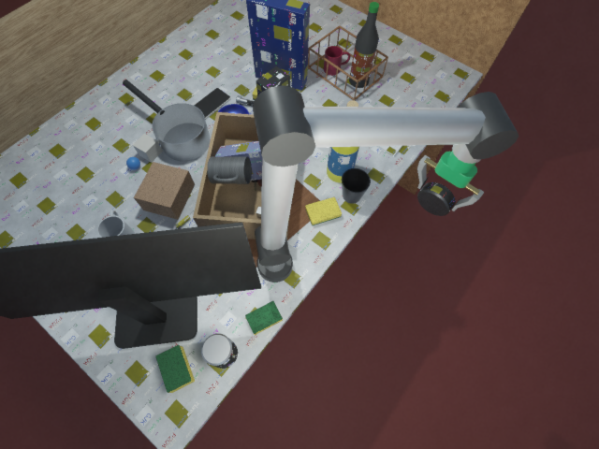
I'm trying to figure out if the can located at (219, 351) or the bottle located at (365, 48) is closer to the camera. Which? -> can
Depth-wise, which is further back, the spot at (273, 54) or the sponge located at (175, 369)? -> spot at (273, 54)
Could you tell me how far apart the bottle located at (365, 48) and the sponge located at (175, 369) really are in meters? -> 1.139
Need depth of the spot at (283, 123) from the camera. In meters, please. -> 0.495
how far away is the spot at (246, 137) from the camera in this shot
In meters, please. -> 1.265
